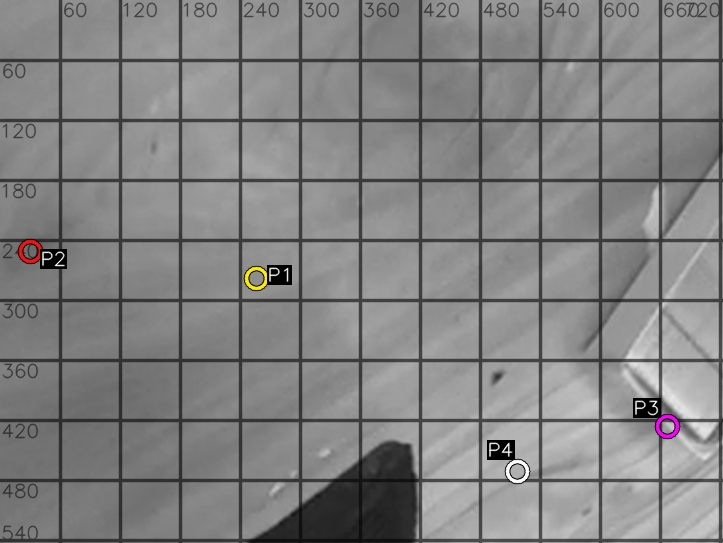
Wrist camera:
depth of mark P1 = 19.5 cm
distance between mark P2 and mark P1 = 3.4 cm
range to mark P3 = 21.2 cm
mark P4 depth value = 21.7 cm
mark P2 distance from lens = 18.2 cm
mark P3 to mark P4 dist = 3.0 cm
